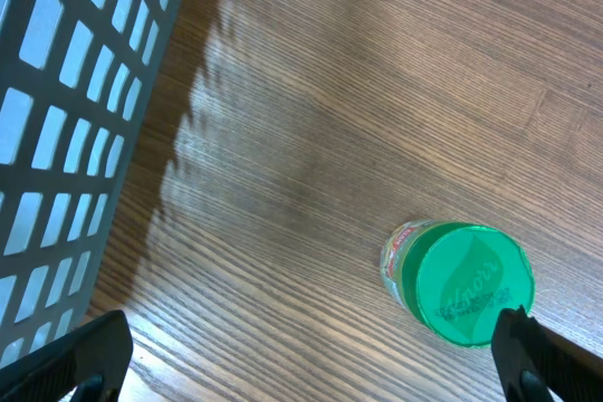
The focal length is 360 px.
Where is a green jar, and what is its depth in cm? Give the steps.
Location: (458, 275)
Edge pixels: (424, 323), (492, 229)
Apparent span = √((492 - 424)² + (323 - 229)²) = 116 px
Real span ≈ 6.2 cm
Depth = focal length × real span / apparent span = 360 × 6.2 / 116 = 19.2 cm
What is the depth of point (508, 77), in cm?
28.3
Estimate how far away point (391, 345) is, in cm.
27.4
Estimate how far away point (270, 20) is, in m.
0.276
